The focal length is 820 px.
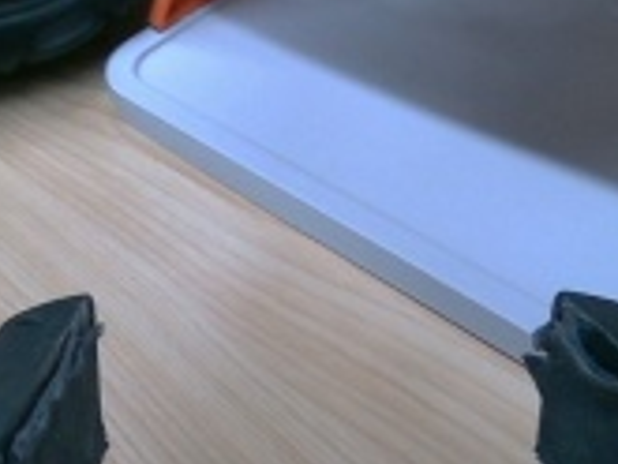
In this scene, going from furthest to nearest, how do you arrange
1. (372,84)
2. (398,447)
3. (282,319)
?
(372,84)
(282,319)
(398,447)

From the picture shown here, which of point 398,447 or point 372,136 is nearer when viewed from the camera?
point 398,447

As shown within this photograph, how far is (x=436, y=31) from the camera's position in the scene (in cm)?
27.7

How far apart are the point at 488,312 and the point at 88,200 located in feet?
0.410

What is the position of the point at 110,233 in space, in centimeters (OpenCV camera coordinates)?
(-5.9, 0.1, 23.8)

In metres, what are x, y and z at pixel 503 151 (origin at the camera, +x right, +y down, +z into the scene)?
(0.054, -0.022, 0.236)

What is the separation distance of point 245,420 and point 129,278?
58mm

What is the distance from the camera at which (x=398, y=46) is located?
0.894ft

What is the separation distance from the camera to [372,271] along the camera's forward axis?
22.0 cm

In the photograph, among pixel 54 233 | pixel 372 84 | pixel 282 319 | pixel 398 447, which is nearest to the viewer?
pixel 398 447

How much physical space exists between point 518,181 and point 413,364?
2.43 inches

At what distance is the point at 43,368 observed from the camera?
0.264ft

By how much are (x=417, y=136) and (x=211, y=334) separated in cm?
8.5

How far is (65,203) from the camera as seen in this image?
0.813ft

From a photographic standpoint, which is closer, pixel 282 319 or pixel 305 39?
pixel 282 319

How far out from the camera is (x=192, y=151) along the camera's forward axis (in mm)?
252

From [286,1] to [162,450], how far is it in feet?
0.565

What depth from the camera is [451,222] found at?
8.64 inches

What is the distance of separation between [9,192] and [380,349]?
13.0 cm

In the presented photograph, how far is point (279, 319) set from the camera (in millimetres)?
212

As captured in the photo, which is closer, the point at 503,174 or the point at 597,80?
the point at 503,174

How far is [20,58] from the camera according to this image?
0.272 m

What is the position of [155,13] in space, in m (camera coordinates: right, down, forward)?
(-0.054, -0.076, 0.285)
